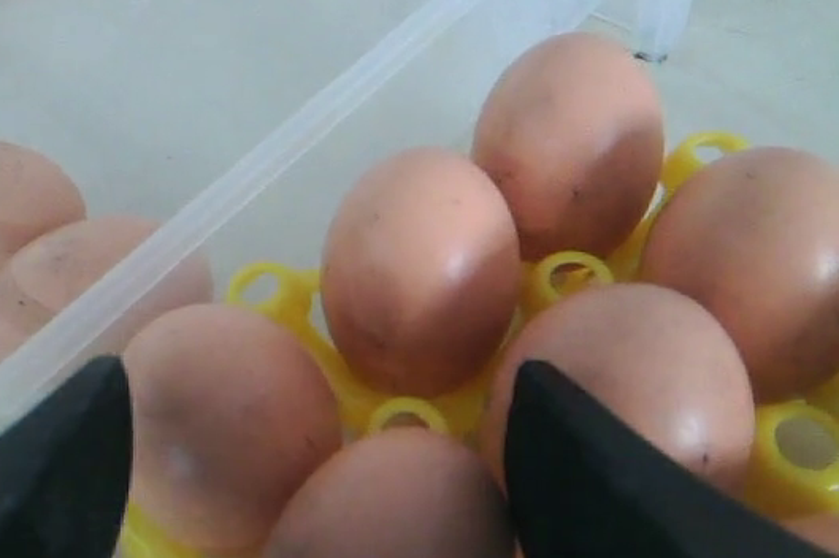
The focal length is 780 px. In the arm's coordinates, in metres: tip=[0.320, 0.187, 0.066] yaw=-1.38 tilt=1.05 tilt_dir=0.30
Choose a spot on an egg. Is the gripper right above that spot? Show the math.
Egg: at (387, 523)
Spot straight below the gripper: (344, 460)
Offset right in the picture ~ 0.010 m
Offset up in the picture ~ -0.019 m
Picture right, in the arm's axes = (cos(yaw), sin(yaw)) = (cos(-1.38), sin(-1.38)) = (0.190, -0.982)
Picture up, in the arm's axes = (-sin(yaw), cos(yaw)) = (0.982, 0.190)
Move = offset right * picture right + offset up * picture up = 0.010 * (0.190, -0.982) + (-0.019) * (0.982, 0.190) = (-0.017, -0.013) m
Target = tip + move = (0.320, 0.187) + (-0.017, -0.013) = (0.303, 0.174) m
Distance to move = sqrt((-0.017)**2 + (-0.013)**2) = 0.021 m
Lined up (within 0.02 m)? 0.021 >= 0.02, so no
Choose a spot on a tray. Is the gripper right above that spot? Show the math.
Tray: at (552, 275)
Spot straight below the gripper: (344, 460)
Offset right in the picture ~ 0.044 m
Offset up in the picture ~ 0.041 m
Picture right, in the arm's axes = (cos(yaw), sin(yaw)) = (cos(-1.38), sin(-1.38)) = (0.190, -0.982)
Picture up, in the arm's axes = (-sin(yaw), cos(yaw)) = (0.982, 0.190)
Move = offset right * picture right + offset up * picture up = 0.044 * (0.190, -0.982) + 0.041 * (0.982, 0.190) = (0.049, -0.035) m
Target = tip + move = (0.320, 0.187) + (0.049, -0.035) = (0.369, 0.152) m
Distance to move = sqrt(0.049**2 + (-0.035)**2) = 0.060 m
Lined up (within 0.02 m)? 0.060 >= 0.02, so no
